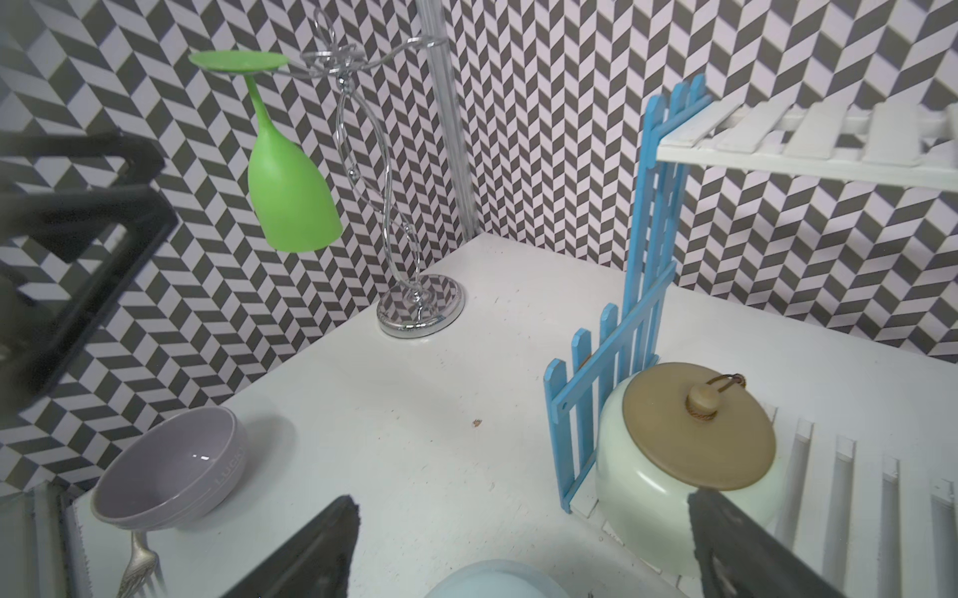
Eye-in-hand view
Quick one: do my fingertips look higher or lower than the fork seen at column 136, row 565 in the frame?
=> higher
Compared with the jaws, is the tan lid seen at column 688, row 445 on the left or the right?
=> right
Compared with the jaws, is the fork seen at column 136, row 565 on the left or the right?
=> left
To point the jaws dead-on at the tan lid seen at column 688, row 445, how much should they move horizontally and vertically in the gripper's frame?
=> 5 inches right, then 4 inches down
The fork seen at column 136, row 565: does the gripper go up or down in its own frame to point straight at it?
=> down
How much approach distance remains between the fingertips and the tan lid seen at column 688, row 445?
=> 4 inches
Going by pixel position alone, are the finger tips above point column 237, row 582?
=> yes
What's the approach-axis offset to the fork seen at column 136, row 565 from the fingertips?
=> 5 inches
